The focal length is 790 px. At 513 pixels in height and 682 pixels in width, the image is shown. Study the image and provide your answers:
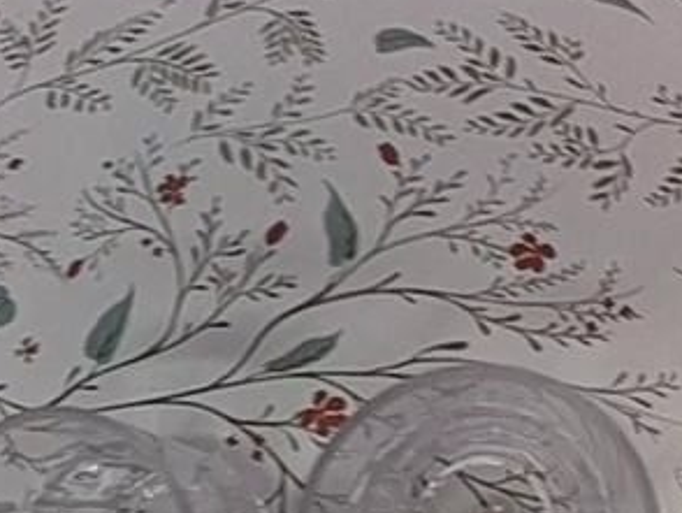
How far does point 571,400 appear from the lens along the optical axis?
0.829 ft

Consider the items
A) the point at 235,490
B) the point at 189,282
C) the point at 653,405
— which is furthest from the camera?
the point at 189,282

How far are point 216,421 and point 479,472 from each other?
94mm

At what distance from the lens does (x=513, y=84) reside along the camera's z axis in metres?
0.286

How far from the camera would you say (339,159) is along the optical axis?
0.293m

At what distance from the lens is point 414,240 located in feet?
0.913

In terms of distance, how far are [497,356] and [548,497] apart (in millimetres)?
51

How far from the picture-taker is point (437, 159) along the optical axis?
28.5 cm

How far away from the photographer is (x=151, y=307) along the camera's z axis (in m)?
0.292

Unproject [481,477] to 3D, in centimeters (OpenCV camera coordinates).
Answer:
(4.7, 7.2, 25.2)

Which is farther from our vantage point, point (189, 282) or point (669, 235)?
point (189, 282)

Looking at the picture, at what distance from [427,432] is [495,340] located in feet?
0.127

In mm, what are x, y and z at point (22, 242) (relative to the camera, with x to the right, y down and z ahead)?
(-133, -7, 312)

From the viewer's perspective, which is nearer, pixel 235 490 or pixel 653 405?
pixel 653 405

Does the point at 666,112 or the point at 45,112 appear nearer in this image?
the point at 666,112

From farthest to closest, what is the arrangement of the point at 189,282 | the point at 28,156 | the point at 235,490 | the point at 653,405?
1. the point at 28,156
2. the point at 189,282
3. the point at 235,490
4. the point at 653,405

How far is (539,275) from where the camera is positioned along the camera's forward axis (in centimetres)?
26.6

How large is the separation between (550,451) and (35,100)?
0.258m

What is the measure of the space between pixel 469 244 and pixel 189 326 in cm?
10.6

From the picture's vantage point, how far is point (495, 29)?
29.4 cm

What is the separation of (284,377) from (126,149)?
0.380 ft

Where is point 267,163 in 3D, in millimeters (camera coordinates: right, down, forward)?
(-28, -35, 298)

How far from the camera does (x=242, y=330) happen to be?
282 mm
